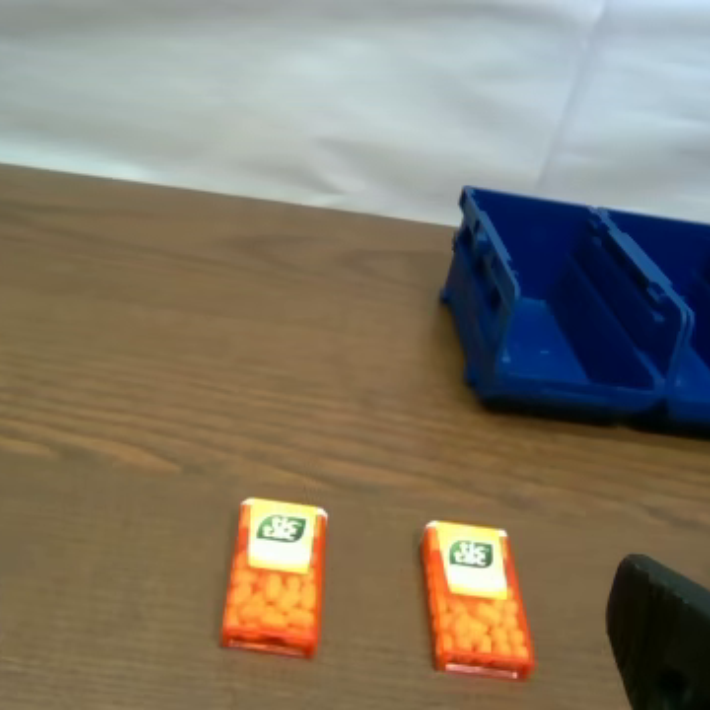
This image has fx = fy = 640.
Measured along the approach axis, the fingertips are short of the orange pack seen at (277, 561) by 0.126m.
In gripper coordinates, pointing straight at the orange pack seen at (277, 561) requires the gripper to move down.
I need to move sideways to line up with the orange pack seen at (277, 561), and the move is 0.013m left.
